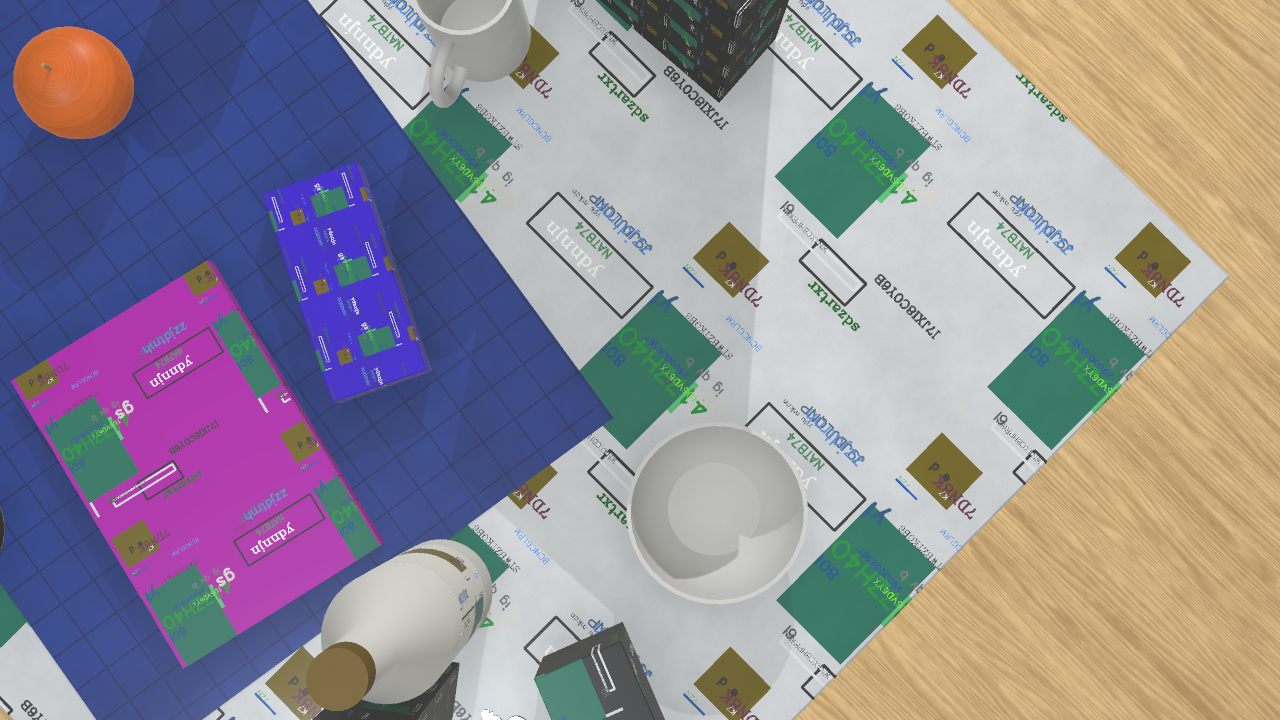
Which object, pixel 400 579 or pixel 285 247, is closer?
pixel 400 579

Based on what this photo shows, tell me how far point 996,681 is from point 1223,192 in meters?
0.75

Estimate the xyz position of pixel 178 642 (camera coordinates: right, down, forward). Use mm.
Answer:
(-329, 202, 875)

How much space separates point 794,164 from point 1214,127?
108.0cm

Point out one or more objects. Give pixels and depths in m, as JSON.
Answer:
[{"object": "bowl", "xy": [717, 513], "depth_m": 0.888}, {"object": "box", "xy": [346, 283], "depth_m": 0.875}]

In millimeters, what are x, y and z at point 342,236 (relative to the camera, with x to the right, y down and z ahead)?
(-213, -88, 877)

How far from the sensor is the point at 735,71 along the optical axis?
859mm

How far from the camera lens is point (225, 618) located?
2.873ft

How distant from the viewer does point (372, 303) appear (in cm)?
87.4

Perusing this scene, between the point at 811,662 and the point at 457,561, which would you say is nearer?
the point at 457,561

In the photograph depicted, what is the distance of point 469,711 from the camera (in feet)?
2.90

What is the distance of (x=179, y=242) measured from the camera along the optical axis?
2.959ft

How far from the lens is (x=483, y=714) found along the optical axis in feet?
2.90

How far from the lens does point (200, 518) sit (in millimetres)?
879

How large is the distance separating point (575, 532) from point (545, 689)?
125mm

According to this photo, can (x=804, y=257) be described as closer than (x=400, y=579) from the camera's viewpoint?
No

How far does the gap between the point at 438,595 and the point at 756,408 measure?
295 millimetres

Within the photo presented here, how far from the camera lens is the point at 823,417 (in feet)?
2.94
